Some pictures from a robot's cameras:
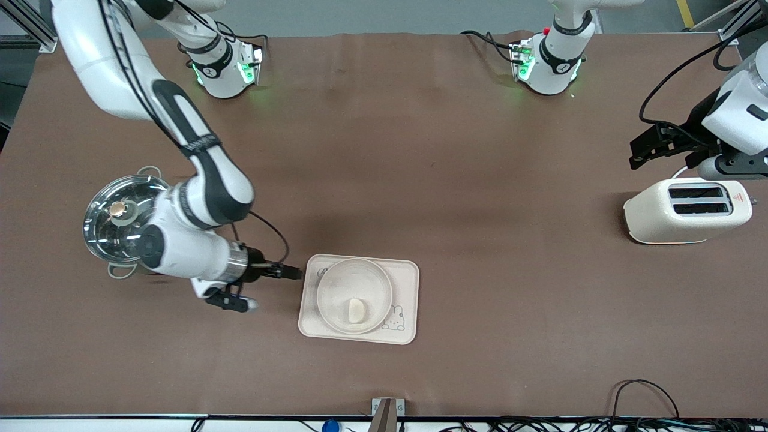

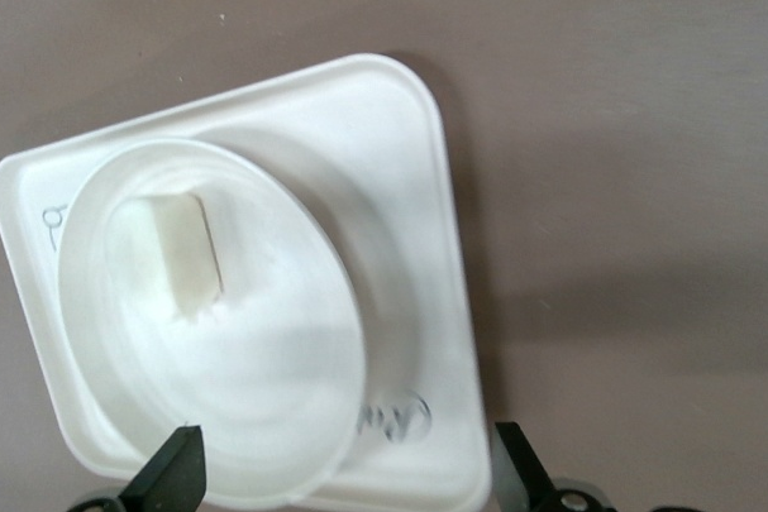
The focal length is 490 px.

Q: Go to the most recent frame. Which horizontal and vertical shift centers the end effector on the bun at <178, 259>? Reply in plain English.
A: 8.7 centimetres to the left and 4.9 centimetres up, then it's aligned.
